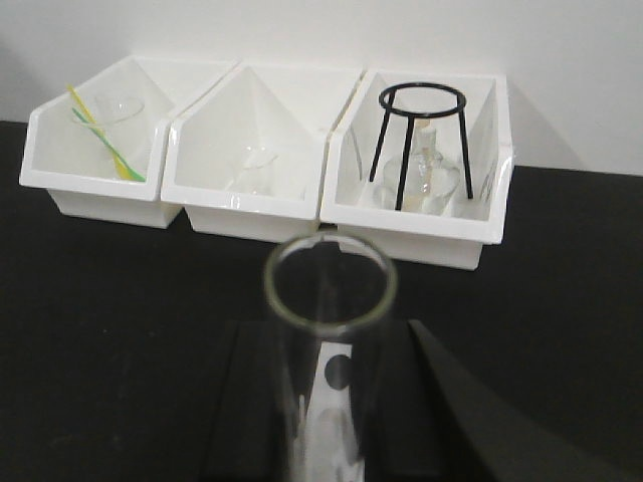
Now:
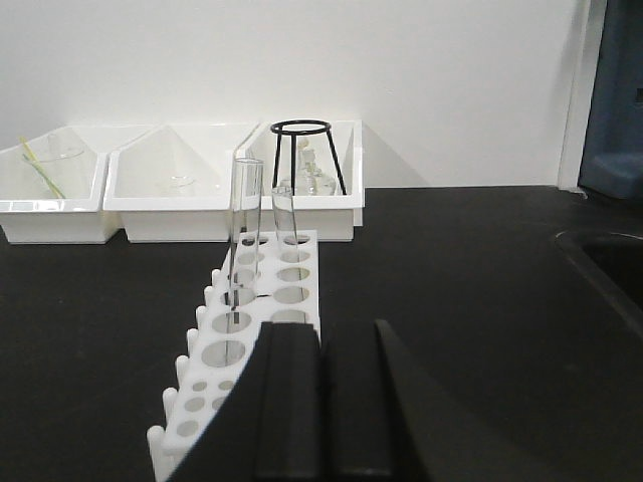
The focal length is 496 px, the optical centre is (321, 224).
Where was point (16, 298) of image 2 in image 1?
[56, 317]
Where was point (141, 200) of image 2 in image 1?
[206, 193]
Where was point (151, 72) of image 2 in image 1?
out of view
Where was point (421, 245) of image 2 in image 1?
[577, 295]
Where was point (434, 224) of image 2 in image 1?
[595, 251]
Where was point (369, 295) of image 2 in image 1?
[499, 394]
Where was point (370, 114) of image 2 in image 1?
[521, 68]
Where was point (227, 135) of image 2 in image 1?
[321, 82]
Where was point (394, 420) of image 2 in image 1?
on the gripper
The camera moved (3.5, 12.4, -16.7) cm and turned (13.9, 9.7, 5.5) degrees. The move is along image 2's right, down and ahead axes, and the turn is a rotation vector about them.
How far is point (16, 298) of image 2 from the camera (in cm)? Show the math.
Same point in image 1: (56, 317)
Lens distortion: small
Corrected for the turn = (56, 317) rotated by (-13.9, -9.7, -5.5) degrees = (-78, 507)
Shift in y = 507 − 298 = 209 px
Pixels from centre = 507 − 224 = 283 px
Depth = (focal length × move down − pixels from centre × move ahead) / shift = (496 × 12.4 − 283 × (-16.7)) / 209 = (6150.4 − (-4726.1)) / 209 = 10876.5 / 209 = 52.0 cm
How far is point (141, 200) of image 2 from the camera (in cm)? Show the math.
Same point in image 1: (206, 193)
Lens distortion: small
Corrected for the turn = (206, 193) rotated by (-13.9, -9.7, -5.5) degrees = (113, 333)
Shift in y = 333 − 200 = 133 px
Pixels from centre = 333 − 224 = 109 px
Depth = (focal length × move down − pixels from centre × move ahead) / shift = (496 × 12.4 − 109 × (-16.7)) / 133 = (6150.4 − (-1820.3)) / 133 = 7970.7 / 133 = 59.9 cm
